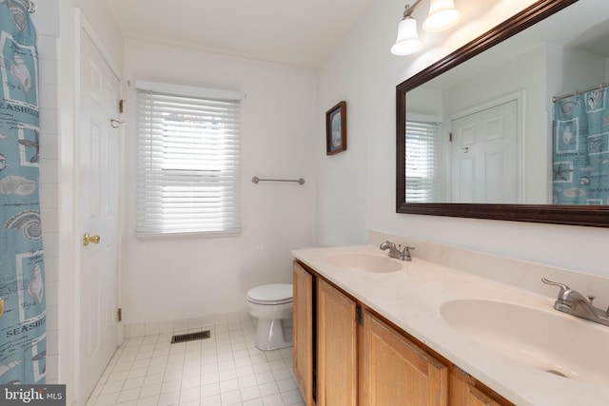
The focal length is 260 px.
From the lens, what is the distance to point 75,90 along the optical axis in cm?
130

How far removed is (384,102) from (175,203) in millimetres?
1831

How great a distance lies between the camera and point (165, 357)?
194 centimetres

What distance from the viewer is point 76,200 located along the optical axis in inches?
51.5

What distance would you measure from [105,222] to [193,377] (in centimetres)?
117

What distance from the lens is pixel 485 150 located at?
108 cm

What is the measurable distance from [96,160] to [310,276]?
146 centimetres

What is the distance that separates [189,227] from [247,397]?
1.37 m

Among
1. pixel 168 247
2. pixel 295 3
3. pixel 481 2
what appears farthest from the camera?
pixel 168 247

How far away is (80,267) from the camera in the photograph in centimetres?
136

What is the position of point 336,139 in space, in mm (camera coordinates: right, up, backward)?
(270, 540, -2232)

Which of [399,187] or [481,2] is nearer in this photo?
[481,2]

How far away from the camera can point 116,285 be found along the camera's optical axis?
2.02 metres

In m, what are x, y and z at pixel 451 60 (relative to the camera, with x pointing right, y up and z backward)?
(0.67, 0.65, -1.21)

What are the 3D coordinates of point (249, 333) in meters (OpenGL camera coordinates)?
(-0.47, -1.12, -2.27)

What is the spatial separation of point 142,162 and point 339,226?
67.8 inches

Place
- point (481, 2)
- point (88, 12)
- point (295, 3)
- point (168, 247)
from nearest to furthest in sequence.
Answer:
1. point (481, 2)
2. point (88, 12)
3. point (295, 3)
4. point (168, 247)

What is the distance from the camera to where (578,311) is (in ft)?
2.29

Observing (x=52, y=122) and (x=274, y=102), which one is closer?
(x=52, y=122)

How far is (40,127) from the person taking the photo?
113 centimetres

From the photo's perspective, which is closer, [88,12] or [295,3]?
[88,12]

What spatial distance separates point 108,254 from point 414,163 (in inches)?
82.3

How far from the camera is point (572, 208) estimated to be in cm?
80
